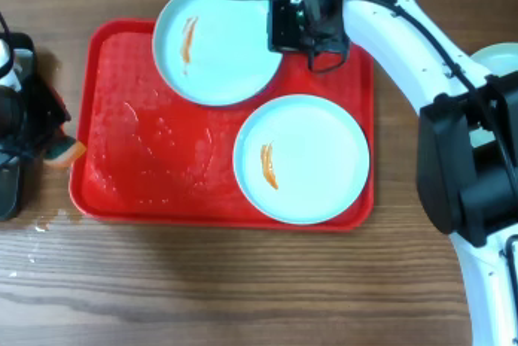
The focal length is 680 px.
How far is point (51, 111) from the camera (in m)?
0.722
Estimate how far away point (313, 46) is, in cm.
86.6
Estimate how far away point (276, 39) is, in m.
0.850
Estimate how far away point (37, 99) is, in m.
0.726
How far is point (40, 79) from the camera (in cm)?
72.8
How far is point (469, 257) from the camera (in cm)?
60.7
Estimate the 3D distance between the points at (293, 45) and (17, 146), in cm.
35.5
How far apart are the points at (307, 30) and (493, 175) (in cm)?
33.4
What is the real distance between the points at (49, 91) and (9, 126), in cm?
7.1
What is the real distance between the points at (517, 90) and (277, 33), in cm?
37.0
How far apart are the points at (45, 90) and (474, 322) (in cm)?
50.3
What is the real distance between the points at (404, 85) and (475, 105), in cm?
7.8
